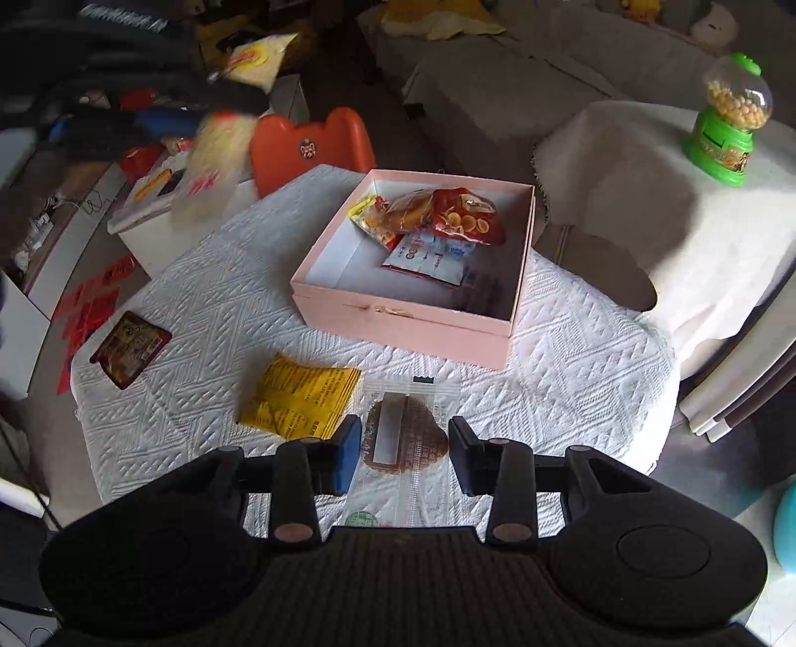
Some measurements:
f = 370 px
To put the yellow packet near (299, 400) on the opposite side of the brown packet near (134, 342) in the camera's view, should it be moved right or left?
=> Left.
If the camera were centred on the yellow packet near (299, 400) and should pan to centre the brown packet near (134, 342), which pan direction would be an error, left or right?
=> Right.
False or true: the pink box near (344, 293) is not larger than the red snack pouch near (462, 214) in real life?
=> False.
